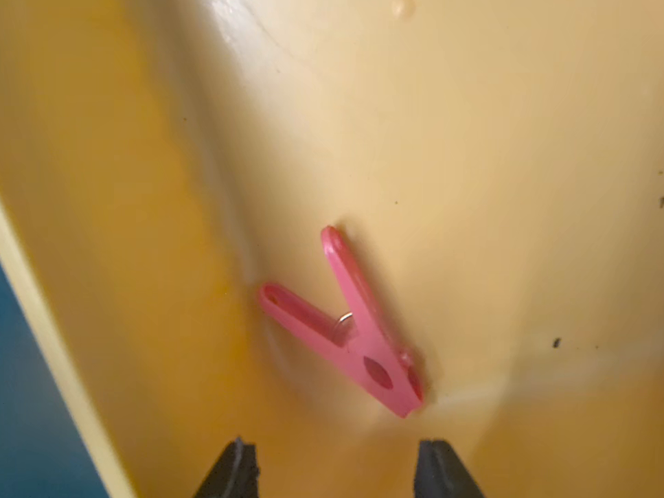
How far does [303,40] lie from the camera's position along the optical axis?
0.128 m

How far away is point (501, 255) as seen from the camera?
0.138 metres

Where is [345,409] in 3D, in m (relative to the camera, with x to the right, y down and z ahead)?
(0.004, 0.047, 0.153)

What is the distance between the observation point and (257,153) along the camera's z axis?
13.8cm

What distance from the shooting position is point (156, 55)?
12.7 cm

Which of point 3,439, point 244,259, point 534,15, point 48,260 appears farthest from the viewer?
point 3,439

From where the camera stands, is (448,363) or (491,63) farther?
(448,363)

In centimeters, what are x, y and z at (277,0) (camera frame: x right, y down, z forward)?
(-1.6, -6.6, 12.6)

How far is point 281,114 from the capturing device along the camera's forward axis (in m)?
0.134

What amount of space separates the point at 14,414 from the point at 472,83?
19.7 centimetres

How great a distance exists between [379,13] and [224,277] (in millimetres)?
83

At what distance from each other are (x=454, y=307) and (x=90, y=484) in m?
0.151

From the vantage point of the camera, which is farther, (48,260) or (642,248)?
(642,248)

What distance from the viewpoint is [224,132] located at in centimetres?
13.7

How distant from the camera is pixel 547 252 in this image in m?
0.137

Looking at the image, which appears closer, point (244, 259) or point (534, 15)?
point (534, 15)

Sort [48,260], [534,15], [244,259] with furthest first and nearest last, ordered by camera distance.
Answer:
[244,259]
[534,15]
[48,260]

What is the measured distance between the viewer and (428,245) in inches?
5.51

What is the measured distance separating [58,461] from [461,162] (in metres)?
0.180

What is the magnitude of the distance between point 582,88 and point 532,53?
16 mm

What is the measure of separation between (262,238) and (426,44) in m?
0.071

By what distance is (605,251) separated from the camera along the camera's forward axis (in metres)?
0.135

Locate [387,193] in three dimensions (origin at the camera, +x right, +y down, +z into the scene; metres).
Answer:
(0.016, -0.016, 0.137)
